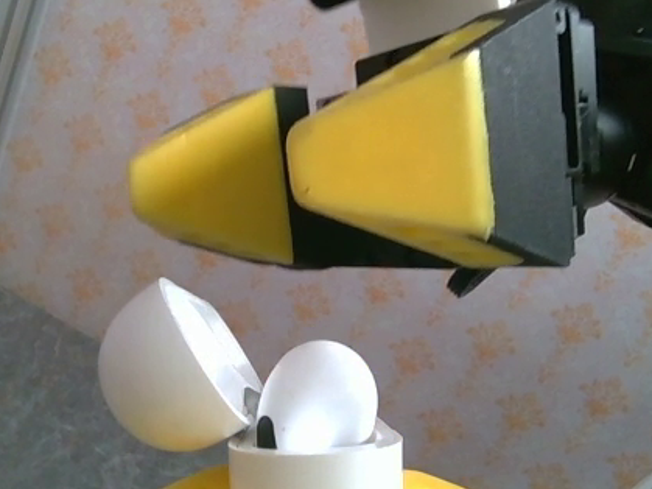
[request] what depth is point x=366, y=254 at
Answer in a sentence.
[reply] The estimated depth of point x=366, y=254 from the camera is 209mm.
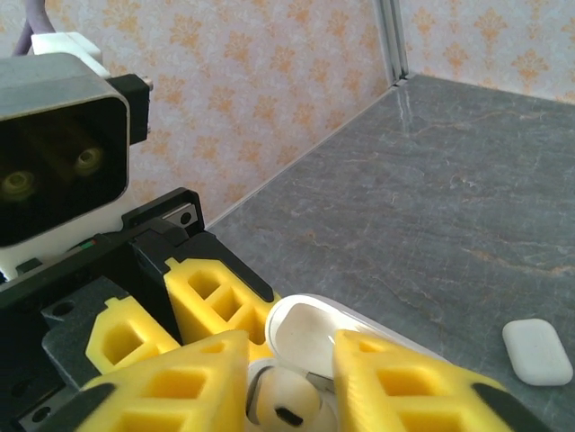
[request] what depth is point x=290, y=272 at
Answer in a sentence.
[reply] The estimated depth of point x=290, y=272 from the camera is 514mm.
